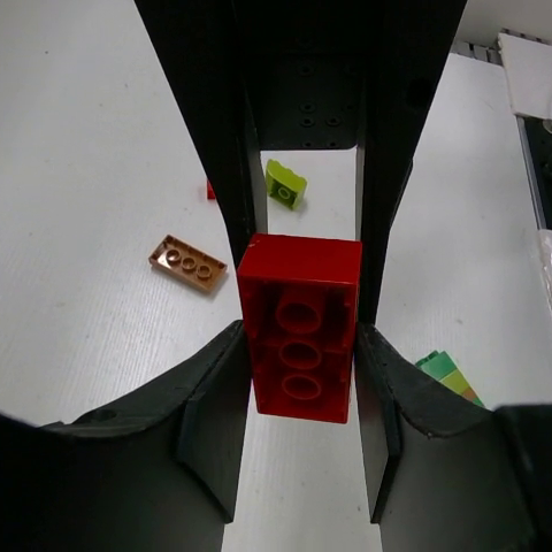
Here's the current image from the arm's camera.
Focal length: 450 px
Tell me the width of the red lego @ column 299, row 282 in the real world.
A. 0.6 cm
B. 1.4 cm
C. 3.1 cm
C.
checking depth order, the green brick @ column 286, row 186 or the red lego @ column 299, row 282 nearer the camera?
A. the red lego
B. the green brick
A.
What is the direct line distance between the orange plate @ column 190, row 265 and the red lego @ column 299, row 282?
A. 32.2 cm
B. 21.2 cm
A.
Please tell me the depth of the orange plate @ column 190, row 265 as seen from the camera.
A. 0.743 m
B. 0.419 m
B.
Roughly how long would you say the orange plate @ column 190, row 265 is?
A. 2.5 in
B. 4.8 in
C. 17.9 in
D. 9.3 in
A.
